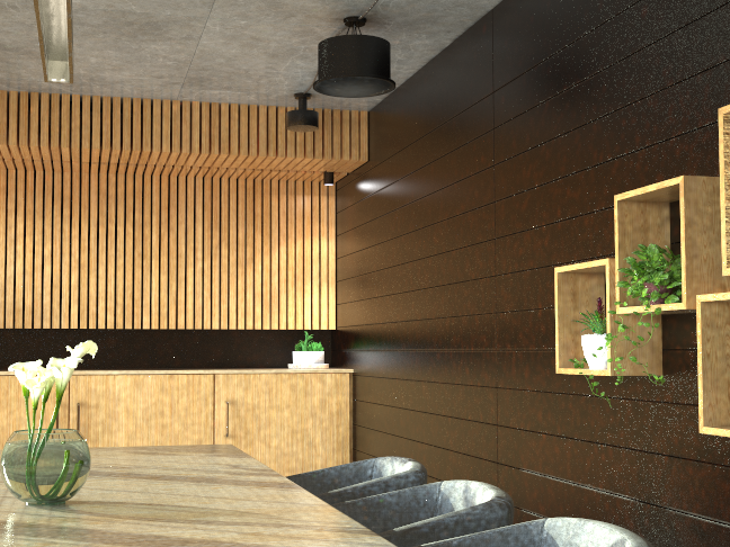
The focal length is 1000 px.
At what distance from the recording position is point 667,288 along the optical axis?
386 centimetres

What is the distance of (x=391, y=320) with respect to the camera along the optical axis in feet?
25.9

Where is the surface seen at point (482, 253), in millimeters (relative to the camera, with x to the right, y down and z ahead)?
(717, -120, 6141)

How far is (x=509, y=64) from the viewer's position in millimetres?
5811

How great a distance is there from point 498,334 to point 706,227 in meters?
2.27

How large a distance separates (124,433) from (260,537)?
5969mm

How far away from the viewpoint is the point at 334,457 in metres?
8.85

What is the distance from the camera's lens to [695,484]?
13.1ft

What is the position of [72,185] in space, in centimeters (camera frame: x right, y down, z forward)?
(-266, -80, 900)

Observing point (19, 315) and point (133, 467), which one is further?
point (19, 315)

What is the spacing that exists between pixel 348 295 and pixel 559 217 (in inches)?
164

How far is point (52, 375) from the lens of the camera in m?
3.35

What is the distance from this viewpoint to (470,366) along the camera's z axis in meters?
6.30

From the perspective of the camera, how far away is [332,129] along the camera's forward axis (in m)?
8.56

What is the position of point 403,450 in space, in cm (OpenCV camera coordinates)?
(29, 134, 754)

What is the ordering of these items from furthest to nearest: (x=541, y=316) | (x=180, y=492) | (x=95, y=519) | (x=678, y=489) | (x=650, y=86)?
(x=541, y=316), (x=650, y=86), (x=678, y=489), (x=180, y=492), (x=95, y=519)

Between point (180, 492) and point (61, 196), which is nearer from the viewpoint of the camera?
point (180, 492)

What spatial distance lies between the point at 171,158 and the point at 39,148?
3.73 feet

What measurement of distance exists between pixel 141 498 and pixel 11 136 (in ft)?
16.9

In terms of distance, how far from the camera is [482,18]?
621 centimetres

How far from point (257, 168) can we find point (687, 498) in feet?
18.5

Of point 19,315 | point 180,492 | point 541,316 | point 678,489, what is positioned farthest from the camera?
point 19,315

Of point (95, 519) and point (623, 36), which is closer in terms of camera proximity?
point (95, 519)
